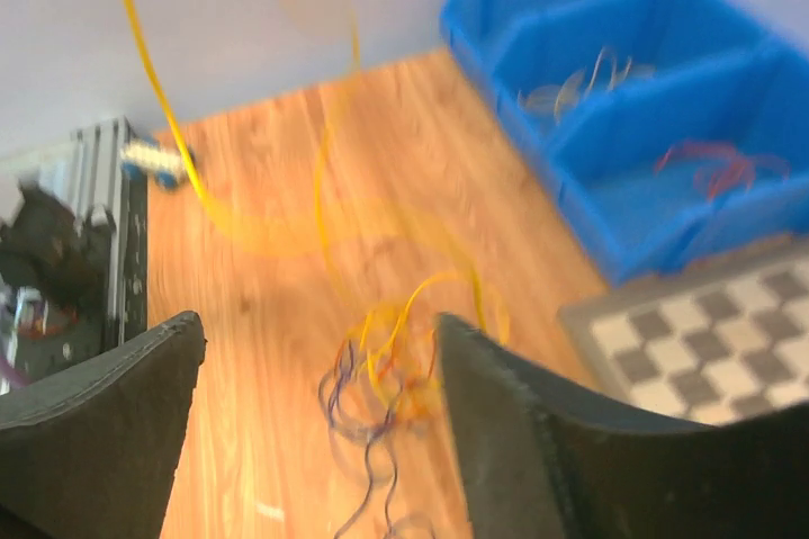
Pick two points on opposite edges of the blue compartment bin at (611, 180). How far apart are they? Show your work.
Actual size ~ 17.2 cm
Edge pixels: (669, 76), (721, 251)
Size in pixels = sqrt((721 - 669)**2 + (251 - 76)**2) = 183 px
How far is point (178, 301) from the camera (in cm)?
55.6
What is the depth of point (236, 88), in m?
0.75
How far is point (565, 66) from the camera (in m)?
0.60
